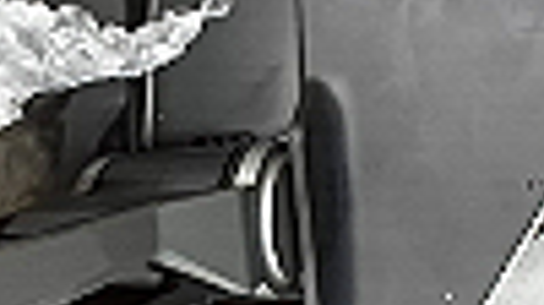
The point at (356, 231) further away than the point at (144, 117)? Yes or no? No
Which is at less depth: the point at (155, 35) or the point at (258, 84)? the point at (155, 35)
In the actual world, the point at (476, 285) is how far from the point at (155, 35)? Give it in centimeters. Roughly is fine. It's about 30 cm.
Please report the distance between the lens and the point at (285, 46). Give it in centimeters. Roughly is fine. It's 47 cm away.
